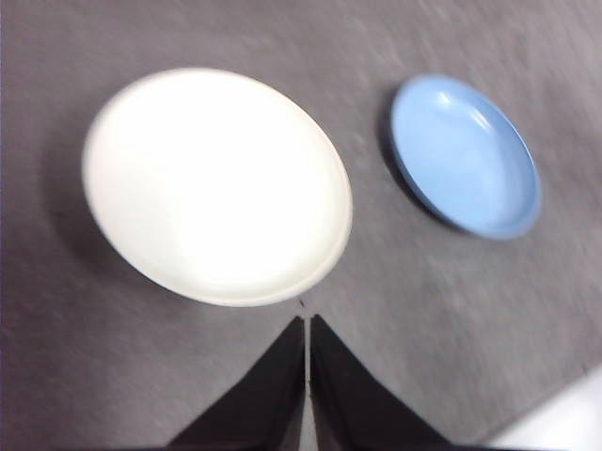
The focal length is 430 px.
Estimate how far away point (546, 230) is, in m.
0.51
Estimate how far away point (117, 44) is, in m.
0.36
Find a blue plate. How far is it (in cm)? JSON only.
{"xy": [465, 162], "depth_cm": 49.4}
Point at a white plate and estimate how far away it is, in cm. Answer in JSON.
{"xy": [216, 185], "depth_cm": 34.5}
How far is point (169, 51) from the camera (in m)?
0.38
